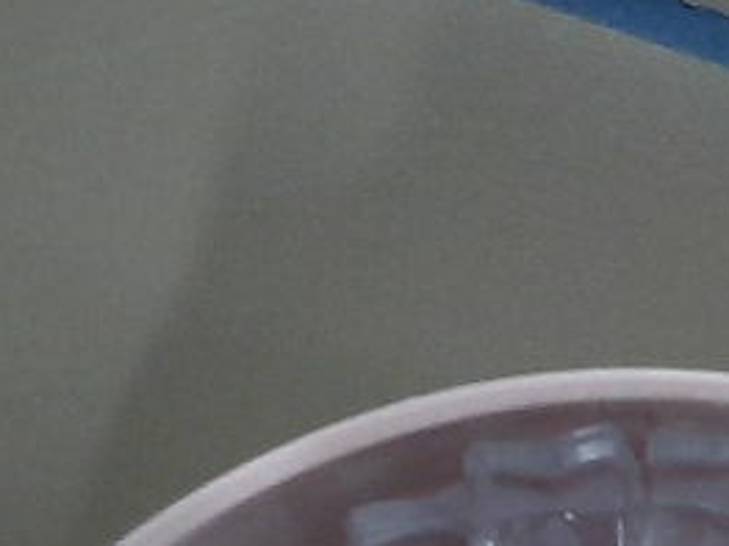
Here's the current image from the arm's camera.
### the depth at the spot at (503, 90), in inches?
10 inches

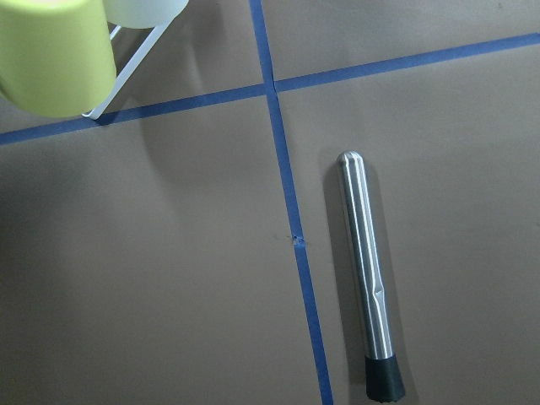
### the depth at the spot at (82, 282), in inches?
14 inches

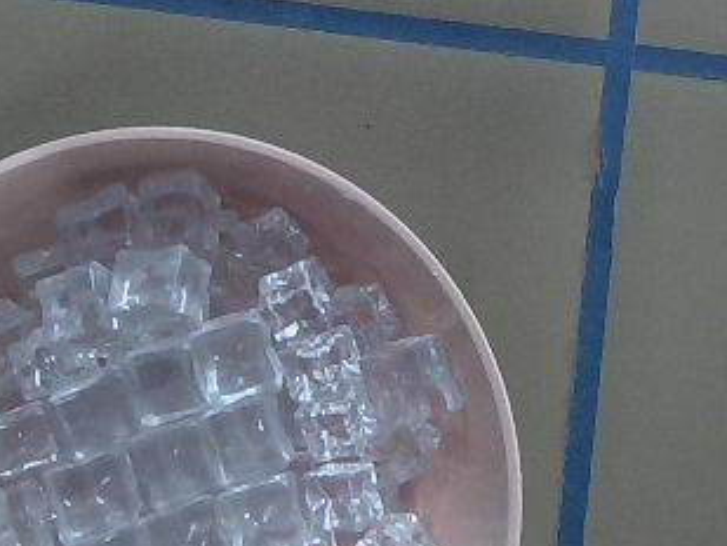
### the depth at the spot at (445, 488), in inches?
14 inches

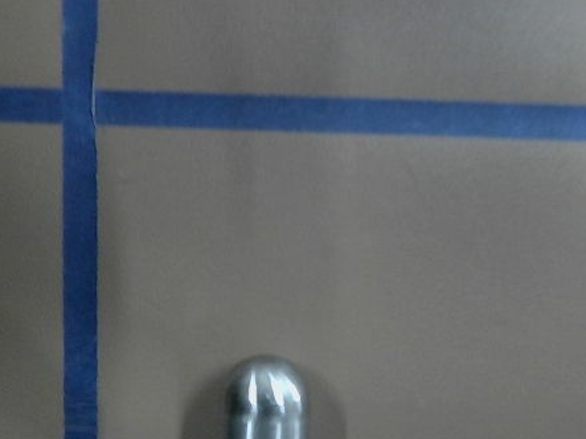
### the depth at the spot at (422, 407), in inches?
7 inches

